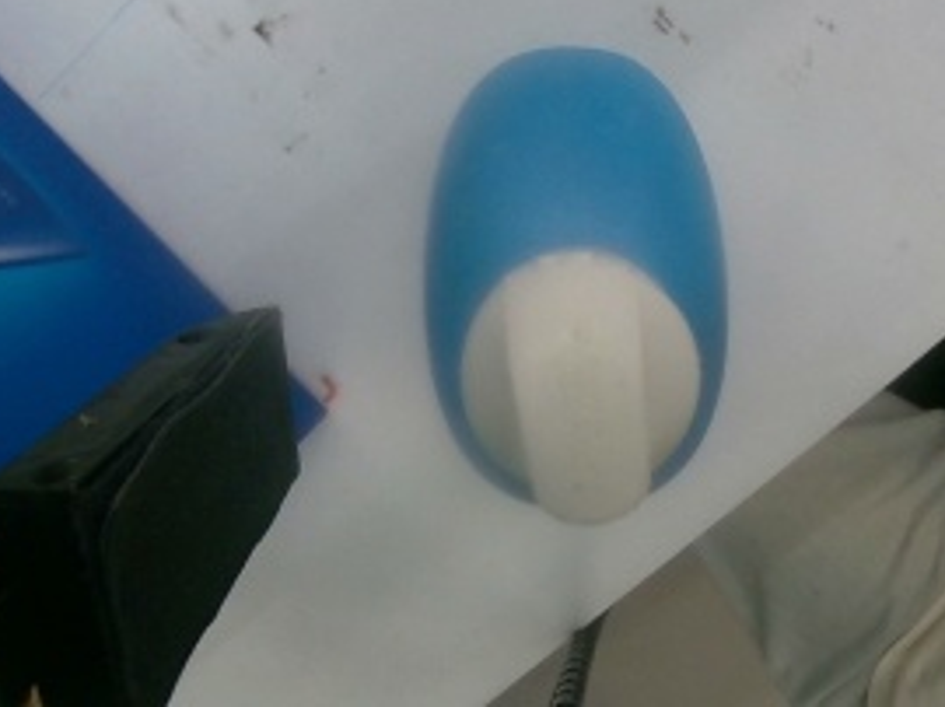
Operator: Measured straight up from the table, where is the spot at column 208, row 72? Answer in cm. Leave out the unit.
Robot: 0.0
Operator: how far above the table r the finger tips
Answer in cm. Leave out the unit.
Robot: 17.8
